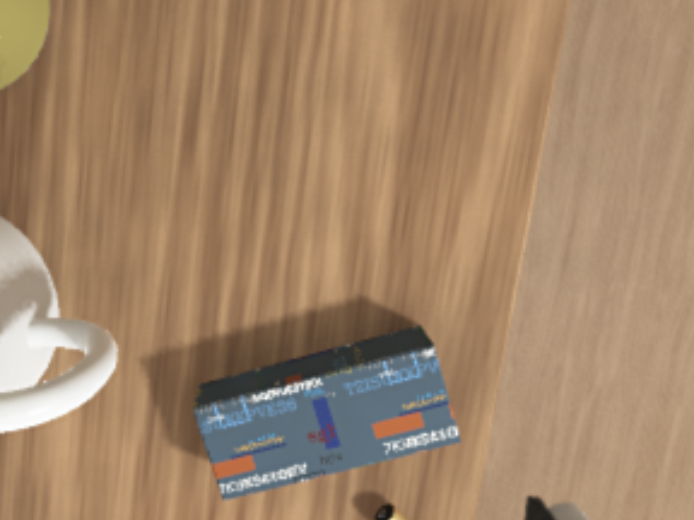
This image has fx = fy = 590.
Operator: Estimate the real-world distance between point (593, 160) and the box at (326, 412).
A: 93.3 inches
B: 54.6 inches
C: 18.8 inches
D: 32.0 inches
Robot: D
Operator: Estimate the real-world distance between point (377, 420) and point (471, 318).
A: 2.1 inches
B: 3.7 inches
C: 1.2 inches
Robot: A
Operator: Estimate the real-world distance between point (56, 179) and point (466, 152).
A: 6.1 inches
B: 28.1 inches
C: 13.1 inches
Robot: A
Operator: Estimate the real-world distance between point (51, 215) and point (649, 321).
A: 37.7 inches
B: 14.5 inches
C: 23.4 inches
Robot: A
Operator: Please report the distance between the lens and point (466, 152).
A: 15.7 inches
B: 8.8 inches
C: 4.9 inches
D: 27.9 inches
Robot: B
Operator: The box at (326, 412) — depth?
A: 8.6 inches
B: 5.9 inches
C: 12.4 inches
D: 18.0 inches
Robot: A
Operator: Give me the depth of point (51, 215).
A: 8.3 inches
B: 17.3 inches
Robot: A
